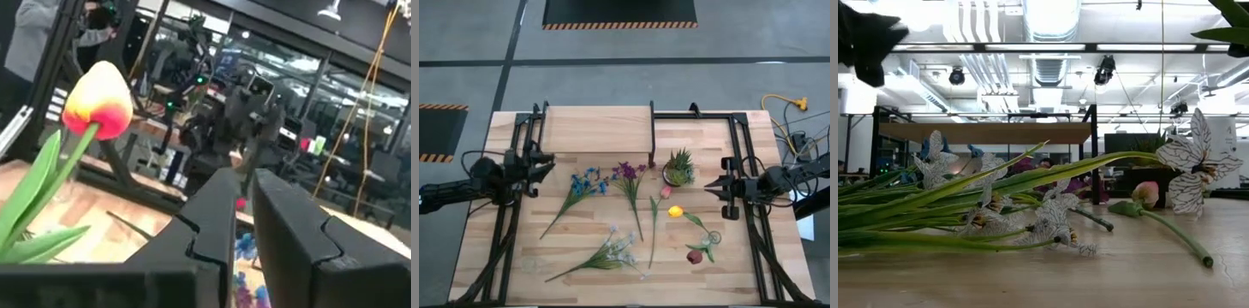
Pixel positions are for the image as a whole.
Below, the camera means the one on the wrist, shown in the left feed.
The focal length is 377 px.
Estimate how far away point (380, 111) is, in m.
4.747
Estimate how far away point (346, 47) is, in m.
4.761
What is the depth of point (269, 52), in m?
4.879
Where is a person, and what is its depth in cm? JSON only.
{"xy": [39, 5], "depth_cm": 188.5}
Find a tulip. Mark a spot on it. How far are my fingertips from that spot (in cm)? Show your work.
Where the fingertips would meet: at (252, 187), depth ≈ 10.9 cm
Tulip: at (97, 100), depth ≈ 17.9 cm
Forward = object depth − fingertip depth = 17.9 − 10.9 = 7.0 cm
Right of the fingertips ≈ -6.7 cm
Down from the fingertips ≈ -2.9 cm
Straight-line distance = √(forward² + right² + down²) = √(7.0² + (-6.7)² + (-2.9)²) = 10.1 cm
